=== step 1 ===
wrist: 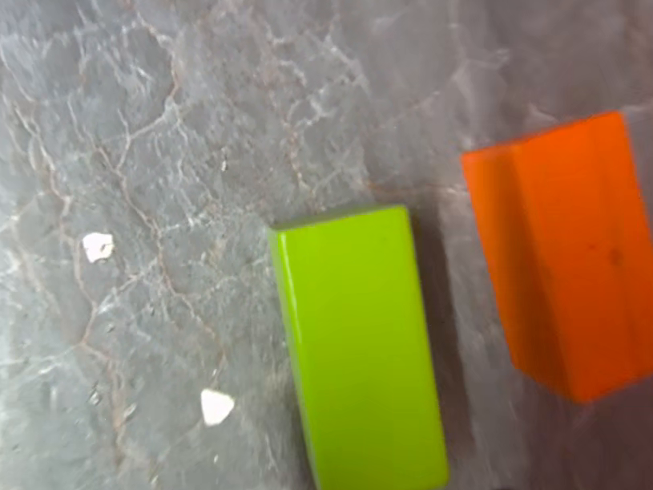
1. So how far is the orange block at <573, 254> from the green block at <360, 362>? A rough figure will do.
5 cm
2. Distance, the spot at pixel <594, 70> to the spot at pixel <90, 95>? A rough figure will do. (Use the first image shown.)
14 cm
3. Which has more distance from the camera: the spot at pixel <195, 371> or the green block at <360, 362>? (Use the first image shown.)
The spot at pixel <195, 371>
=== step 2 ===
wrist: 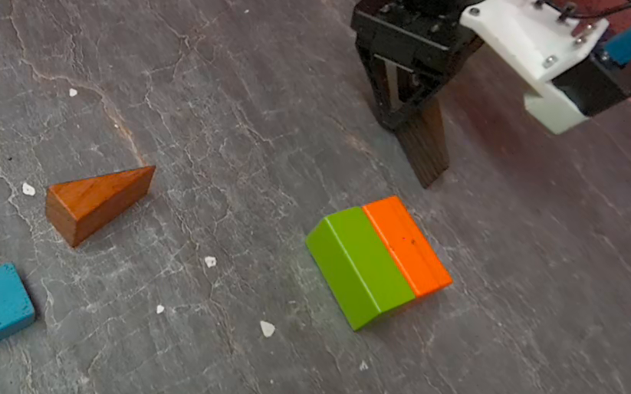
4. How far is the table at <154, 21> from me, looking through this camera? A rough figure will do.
39 cm
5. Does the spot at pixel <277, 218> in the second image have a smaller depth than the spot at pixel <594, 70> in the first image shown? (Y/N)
N
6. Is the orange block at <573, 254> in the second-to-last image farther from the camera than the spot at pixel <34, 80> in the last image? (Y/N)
N
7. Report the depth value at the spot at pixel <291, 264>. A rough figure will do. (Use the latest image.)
33 cm
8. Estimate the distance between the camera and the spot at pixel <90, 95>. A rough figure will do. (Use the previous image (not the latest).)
13 cm
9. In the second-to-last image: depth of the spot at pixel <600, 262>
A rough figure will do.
13 cm
